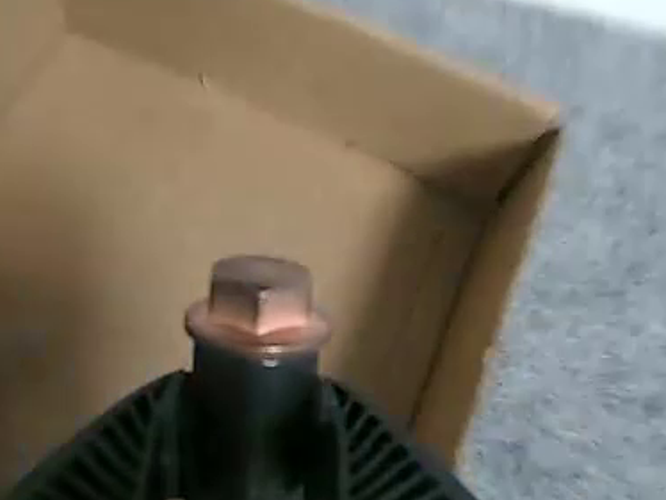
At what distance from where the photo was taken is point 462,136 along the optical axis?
9.07 inches

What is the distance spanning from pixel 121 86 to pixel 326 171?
7.1cm

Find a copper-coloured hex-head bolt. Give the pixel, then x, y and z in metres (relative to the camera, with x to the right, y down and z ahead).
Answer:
(260, 308), at (-0.010, 0.008, 0.109)

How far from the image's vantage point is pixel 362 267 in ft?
0.790

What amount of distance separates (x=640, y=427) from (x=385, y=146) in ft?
0.361

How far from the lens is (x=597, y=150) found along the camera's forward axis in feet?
0.910

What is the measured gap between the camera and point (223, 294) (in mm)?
112

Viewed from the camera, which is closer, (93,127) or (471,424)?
(471,424)

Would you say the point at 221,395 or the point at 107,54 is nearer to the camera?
the point at 221,395

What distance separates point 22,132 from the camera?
0.790ft

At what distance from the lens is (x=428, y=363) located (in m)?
0.231

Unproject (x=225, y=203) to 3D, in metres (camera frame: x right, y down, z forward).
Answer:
(-0.033, -0.014, 0.243)

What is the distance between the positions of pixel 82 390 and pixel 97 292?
28mm

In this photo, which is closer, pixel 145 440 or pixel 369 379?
pixel 145 440

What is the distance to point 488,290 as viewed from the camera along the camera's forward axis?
0.214 meters

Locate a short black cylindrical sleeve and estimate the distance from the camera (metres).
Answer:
[250,484], 0.114 metres

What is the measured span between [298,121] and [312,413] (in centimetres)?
15.0

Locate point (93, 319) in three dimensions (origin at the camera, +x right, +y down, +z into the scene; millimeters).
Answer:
(-66, 19, 220)

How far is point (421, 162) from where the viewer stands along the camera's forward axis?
246 millimetres
